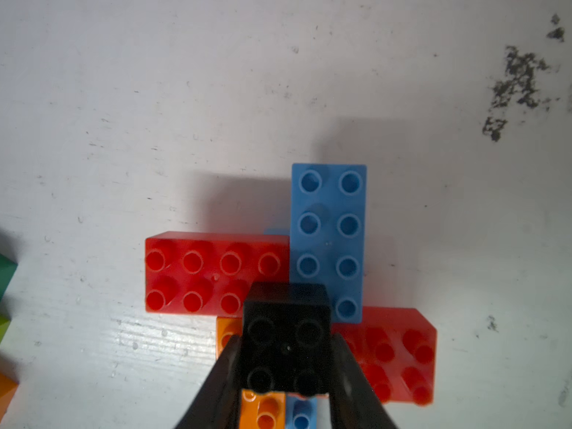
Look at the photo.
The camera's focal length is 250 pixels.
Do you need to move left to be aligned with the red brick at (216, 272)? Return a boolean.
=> true
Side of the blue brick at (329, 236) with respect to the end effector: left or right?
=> right
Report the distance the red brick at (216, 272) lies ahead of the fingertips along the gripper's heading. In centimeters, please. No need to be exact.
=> 2 centimeters
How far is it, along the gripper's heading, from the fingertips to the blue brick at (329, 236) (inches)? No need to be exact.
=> 1 inch
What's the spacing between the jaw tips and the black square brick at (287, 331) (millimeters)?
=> 17 millimeters
